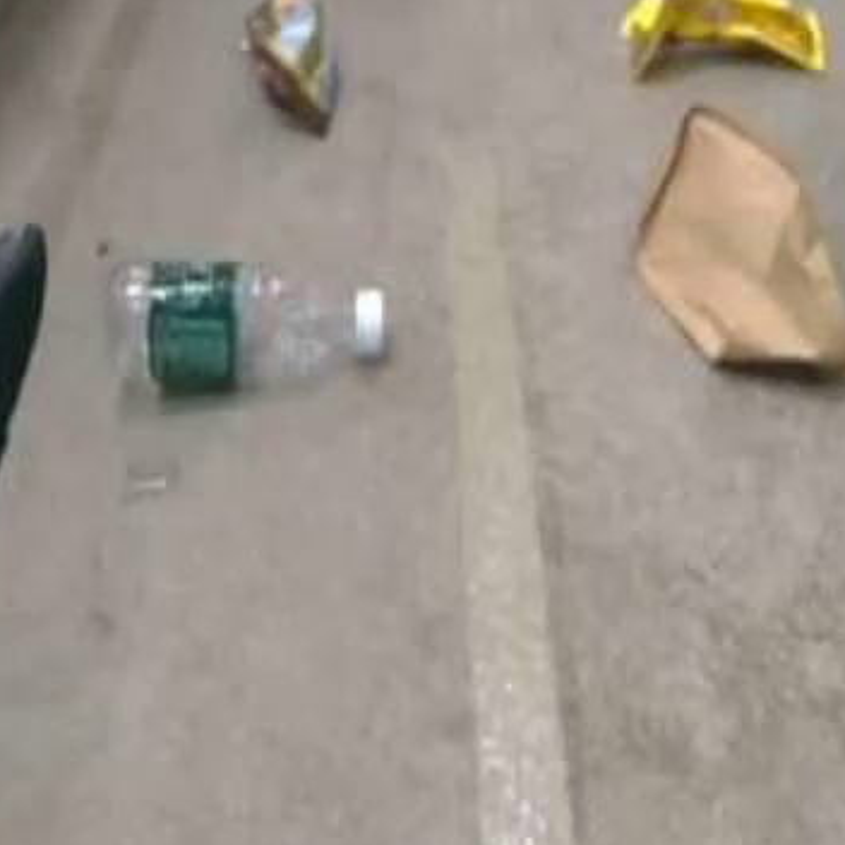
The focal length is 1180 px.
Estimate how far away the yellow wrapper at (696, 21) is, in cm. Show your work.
Real span ≈ 16.7 cm
Edge pixels: (622, 23), (816, 18)
Span in pixels = sqrt((816 - 622)^2 + (23 - 18)^2) = 194 px
Distance = focal length * real span / span in pixels = 1180 * 16.7 / 194 = 101.6 cm
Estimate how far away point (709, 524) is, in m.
0.598
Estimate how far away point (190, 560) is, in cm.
60.7
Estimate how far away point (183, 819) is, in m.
0.492
